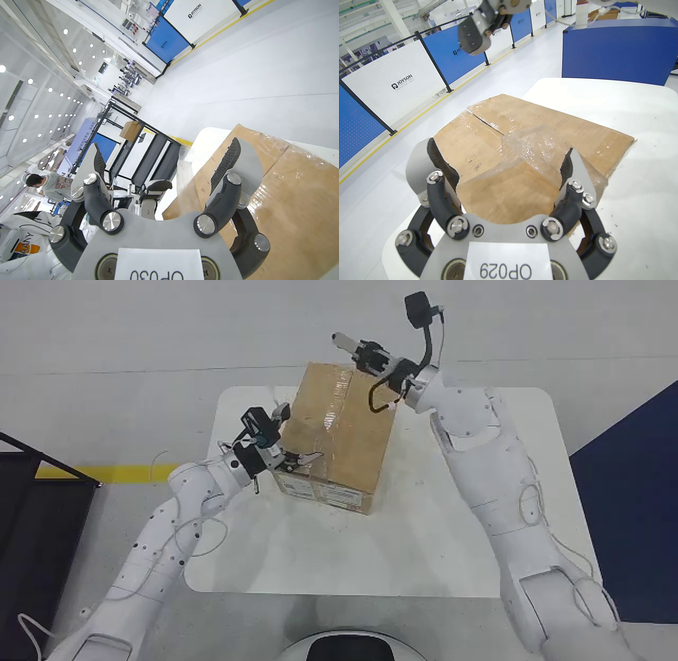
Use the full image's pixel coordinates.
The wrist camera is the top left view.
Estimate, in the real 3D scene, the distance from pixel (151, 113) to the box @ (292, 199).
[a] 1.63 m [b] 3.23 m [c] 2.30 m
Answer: b
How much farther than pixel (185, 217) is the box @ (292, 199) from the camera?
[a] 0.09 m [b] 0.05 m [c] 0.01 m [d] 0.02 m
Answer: a
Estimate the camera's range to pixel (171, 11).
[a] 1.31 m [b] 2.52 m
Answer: b
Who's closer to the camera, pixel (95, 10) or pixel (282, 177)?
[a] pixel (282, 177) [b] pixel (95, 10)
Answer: a
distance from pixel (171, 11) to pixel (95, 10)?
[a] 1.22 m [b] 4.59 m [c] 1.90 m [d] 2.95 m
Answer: c
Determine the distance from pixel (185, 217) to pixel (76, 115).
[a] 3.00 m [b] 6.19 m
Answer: b
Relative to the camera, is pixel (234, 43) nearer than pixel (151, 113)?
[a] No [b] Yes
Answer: b
